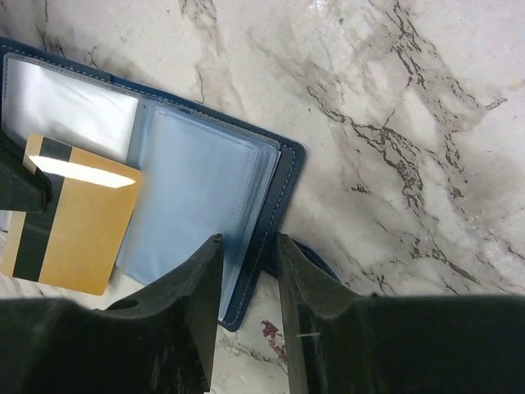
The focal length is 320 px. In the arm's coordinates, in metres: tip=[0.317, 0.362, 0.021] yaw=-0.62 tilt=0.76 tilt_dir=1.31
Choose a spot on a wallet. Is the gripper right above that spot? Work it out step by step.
Wallet: at (219, 174)
Spot straight below the gripper: (253, 240)
Gap right in the image ~ -0.014 m
Gap up in the image ~ 0.030 m
Image right, in the arm's axes = (cos(yaw), sin(yaw)) = (cos(-0.62), sin(-0.62)) = (0.814, -0.581)
Image up, in the arm's axes = (-sin(yaw), cos(yaw)) = (0.581, 0.814)
Move = gap right * image right + gap up * image up = -0.014 * (0.814, -0.581) + 0.030 * (0.581, 0.814) = (0.006, 0.033) m
Goal = tip + move = (0.317, 0.362) + (0.006, 0.033) = (0.323, 0.395) m
Distance to move = sqrt(0.006**2 + 0.033**2) = 0.034 m
Lined up (within 0.02 m)? 0.034 >= 0.02, so no
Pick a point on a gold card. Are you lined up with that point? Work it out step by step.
Gold card: at (64, 245)
Spot straight below the gripper: (253, 240)
Gap right in the image ~ -0.099 m
Gap up in the image ~ -0.006 m
Image right, in the arm's axes = (cos(yaw), sin(yaw)) = (cos(-0.62), sin(-0.62)) = (0.814, -0.581)
Image up, in the arm's axes = (-sin(yaw), cos(yaw)) = (0.581, 0.814)
Move = gap right * image right + gap up * image up = -0.099 * (0.814, -0.581) + (-0.006) * (0.581, 0.814) = (-0.084, 0.053) m
Goal = tip + move = (0.317, 0.362) + (-0.084, 0.053) = (0.233, 0.415) m
Distance to move = sqrt((-0.084)**2 + 0.053**2) = 0.099 m
Lined up (within 0.02 m)? 0.099 >= 0.02, so no
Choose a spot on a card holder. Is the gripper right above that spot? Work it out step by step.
Card holder: at (126, 149)
Spot straight below the gripper: (253, 240)
Gap right in the image ~ -0.062 m
Gap up in the image ~ 0.043 m
Image right, in the arm's axes = (cos(yaw), sin(yaw)) = (cos(-0.62), sin(-0.62)) = (0.814, -0.581)
Image up, in the arm's axes = (-sin(yaw), cos(yaw)) = (0.581, 0.814)
Move = gap right * image right + gap up * image up = -0.062 * (0.814, -0.581) + 0.043 * (0.581, 0.814) = (-0.025, 0.071) m
Goal = tip + move = (0.317, 0.362) + (-0.025, 0.071) = (0.292, 0.433) m
Distance to move = sqrt((-0.025)**2 + 0.071**2) = 0.075 m
Lined up (within 0.02 m)? 0.075 >= 0.02, so no
